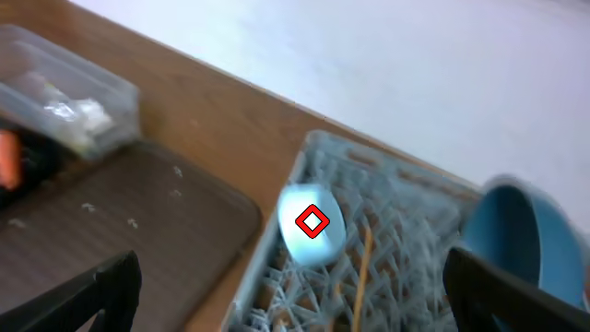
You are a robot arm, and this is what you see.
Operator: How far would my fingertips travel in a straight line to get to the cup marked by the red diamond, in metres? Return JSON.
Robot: {"estimate_m": 0.287}
